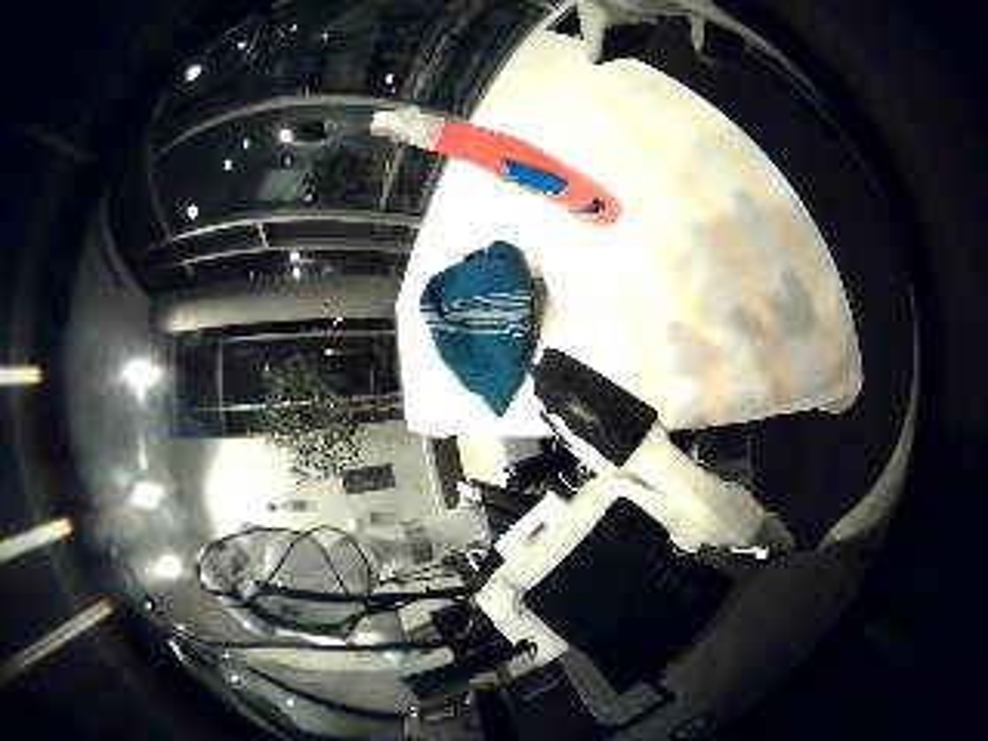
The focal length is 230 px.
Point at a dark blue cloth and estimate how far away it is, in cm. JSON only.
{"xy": [473, 304], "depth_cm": 37.4}
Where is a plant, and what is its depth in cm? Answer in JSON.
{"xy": [307, 421], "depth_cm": 177.8}
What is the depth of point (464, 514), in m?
0.43
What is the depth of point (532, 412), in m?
0.39
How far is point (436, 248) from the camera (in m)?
0.82
